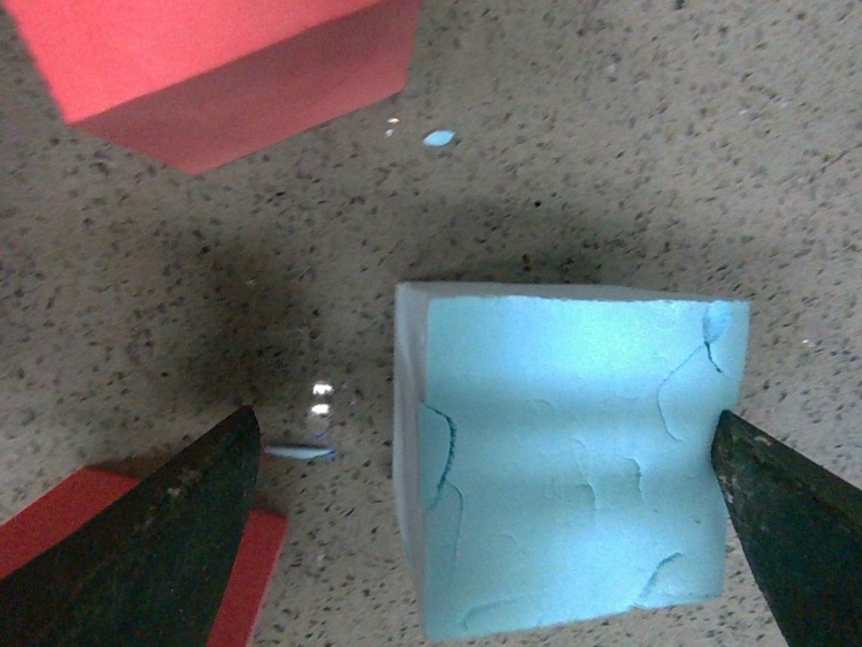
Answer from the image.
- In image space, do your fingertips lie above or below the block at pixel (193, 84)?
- In the 2D image, the fingertips are below the block at pixel (193, 84).
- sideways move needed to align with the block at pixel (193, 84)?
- Roughly 4.8 centimeters to the left.
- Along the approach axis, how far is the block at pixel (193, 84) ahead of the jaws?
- 1.4 centimeters forward.
